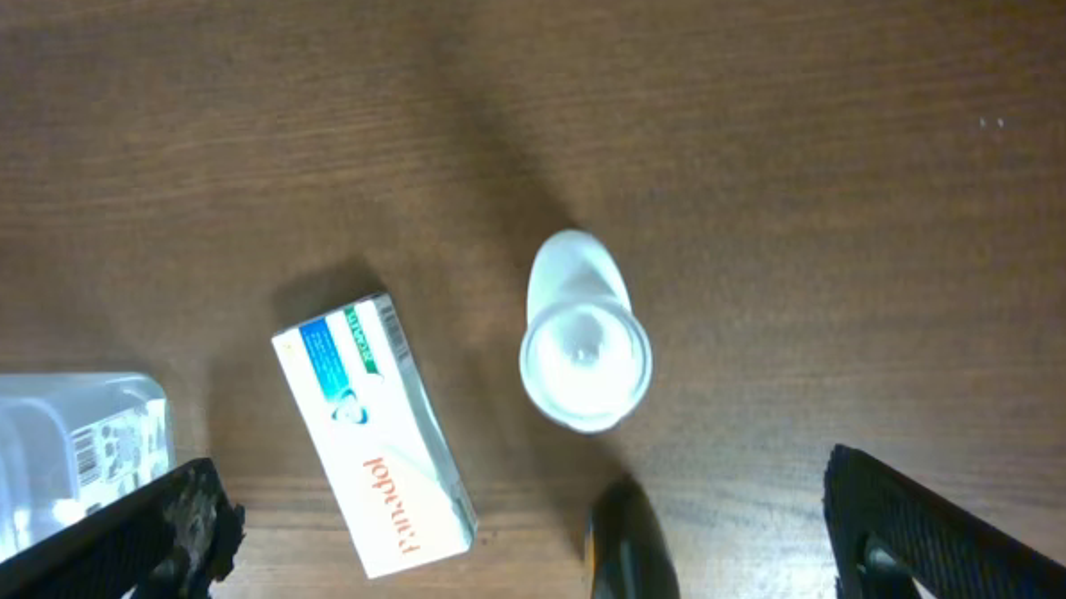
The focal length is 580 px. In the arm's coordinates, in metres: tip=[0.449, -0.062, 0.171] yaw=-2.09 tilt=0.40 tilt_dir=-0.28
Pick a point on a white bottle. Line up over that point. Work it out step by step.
White bottle: at (583, 358)
Spot straight below the gripper: (541, 337)
Error right in the picture ≈ 0.015 m
Error up in the picture ≈ 0.013 m, after correcting for the viewing angle (in raw pixels, the point is below the landing spot)
Picture right, in the arm's axes = (cos(yaw), sin(yaw)) = (cos(-2.09), sin(-2.09)) = (-0.496, -0.868)
Picture up, in the arm's axes = (-sin(yaw), cos(yaw)) = (0.868, -0.496)
Move = error right * picture right + error up * picture up = 0.015 * (-0.496, -0.868) + 0.013 * (0.868, -0.496) = (0.004, -0.019) m
New position = tip + move = (0.449, -0.062) + (0.004, -0.019) = (0.453, -0.081) m
Length of the move = sqrt(0.004^2 + (-0.019)^2) = 0.019 m
Lined up before moving (within 0.02 m)? 0.019 < 0.02, so yes
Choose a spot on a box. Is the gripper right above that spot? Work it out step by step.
Box: at (346, 353)
Spot straight below the gripper: (541, 337)
Error right in the picture ≈ -0.085 m
Error up in the picture ≈ -0.005 m
Picture right, in the arm's axes = (cos(yaw), sin(yaw)) = (cos(-2.09), sin(-2.09)) = (-0.496, -0.868)
Picture up, in the arm's axes = (-sin(yaw), cos(yaw)) = (0.868, -0.496)
Move = error right * picture right + error up * picture up = -0.085 * (-0.496, -0.868) + (-0.005) * (0.868, -0.496) = (0.038, 0.076) m
New position = tip + move = (0.449, -0.062) + (0.038, 0.076) = (0.487, 0.014) m
Length of the move = sqrt(0.038^2 + 0.076^2) = 0.085 m
Lined up (within 0.02 m)? 0.085 >= 0.02, so no
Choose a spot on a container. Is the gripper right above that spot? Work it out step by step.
Container: at (50, 440)
Spot straight below the gripper: (541, 337)
Error right in the picture ≈ -0.187 m
Error up in the picture ≈ -0.034 m
Picture right, in the arm's axes = (cos(yaw), sin(yaw)) = (cos(-2.09), sin(-2.09)) = (-0.496, -0.868)
Picture up, in the arm's axes = (-sin(yaw), cos(yaw)) = (0.868, -0.496)
Move = error right * picture right + error up * picture up = -0.187 * (-0.496, -0.868) + (-0.034) * (0.868, -0.496) = (0.063, 0.179) m
New position = tip + move = (0.449, -0.062) + (0.063, 0.179) = (0.512, 0.117) m
Length of the move = sqrt(0.063^2 + 0.179^2) = 0.190 m
Lined up (within 0.02 m)? 0.190 >= 0.02, so no
